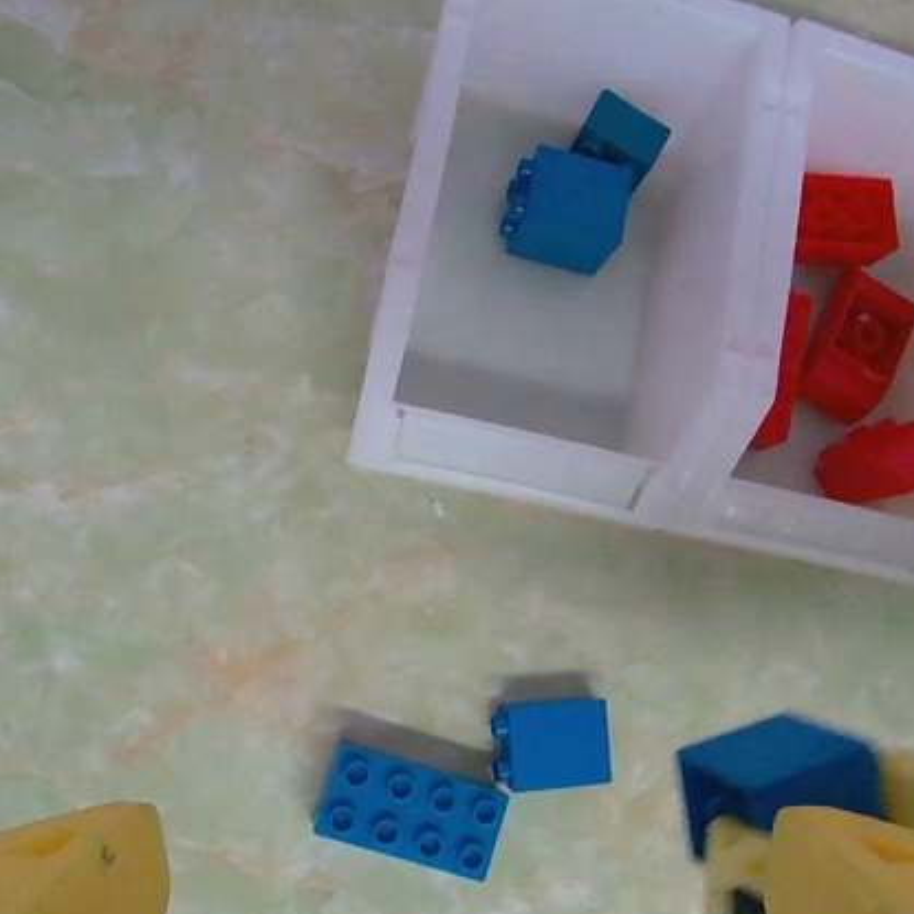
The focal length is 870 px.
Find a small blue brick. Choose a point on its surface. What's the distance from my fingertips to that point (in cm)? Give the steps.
Where the fingertips would meet: at (465, 794), depth ~ 9.5 cm
Small blue brick: at (399, 809), depth ~ 30.5 cm
Forward = object depth - fingertip depth = 30.5 - 9.5 = 21.0 cm
Right of the fingertips ~ -2.1 cm
Down from the fingertips ~ 7.1 cm
Straight-line distance = sqrt(forward**2 + right**2 + down**2) = sqrt(21.0**2 + (-2.1)**2 + 7.1**2) = 22.3 cm
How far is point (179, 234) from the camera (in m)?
0.332
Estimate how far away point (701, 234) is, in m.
0.316
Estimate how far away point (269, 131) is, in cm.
34.4
